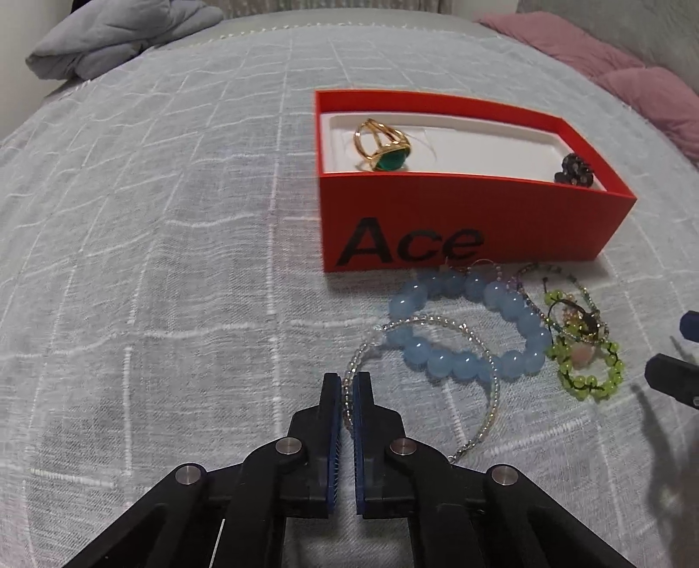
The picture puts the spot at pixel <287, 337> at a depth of 12.4 cm.
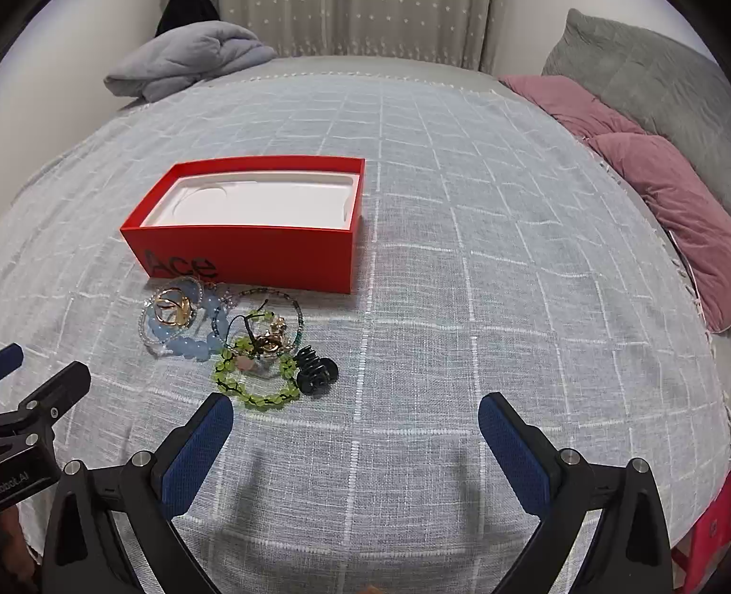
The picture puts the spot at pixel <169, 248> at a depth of 17.2 cm.
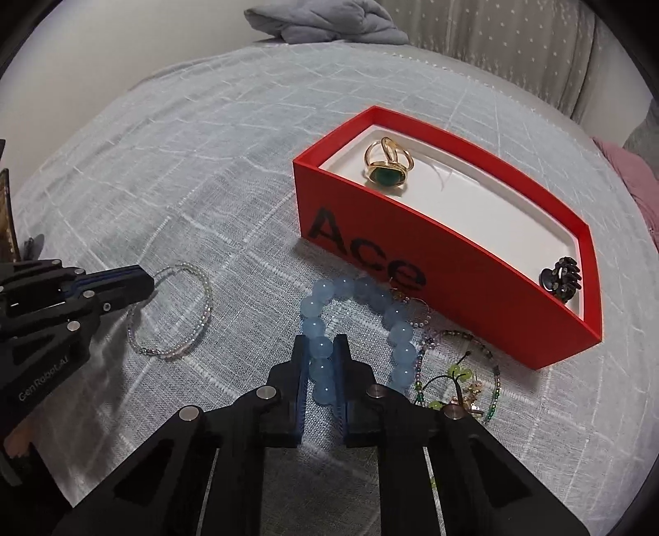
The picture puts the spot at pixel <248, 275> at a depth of 13.5 cm.
